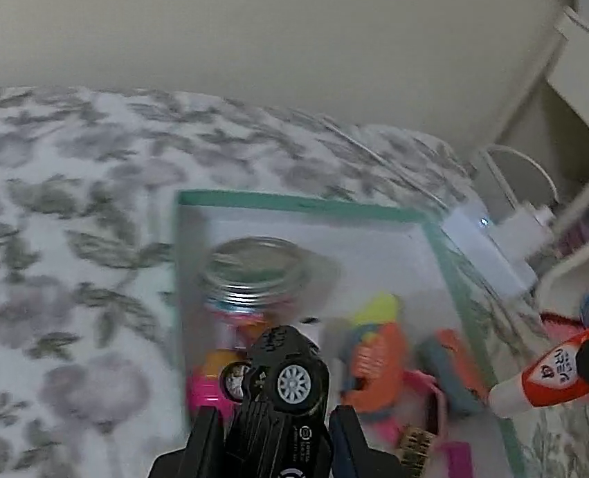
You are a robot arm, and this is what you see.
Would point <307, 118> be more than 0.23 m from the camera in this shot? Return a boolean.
true
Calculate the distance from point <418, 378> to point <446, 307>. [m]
Close to 0.089 m.
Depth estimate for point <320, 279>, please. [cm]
Somewhere near 33.3 cm.
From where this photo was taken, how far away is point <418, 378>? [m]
Its depth is about 0.284 m.
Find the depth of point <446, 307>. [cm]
35.0 cm, roughly.
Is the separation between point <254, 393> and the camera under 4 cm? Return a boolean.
false
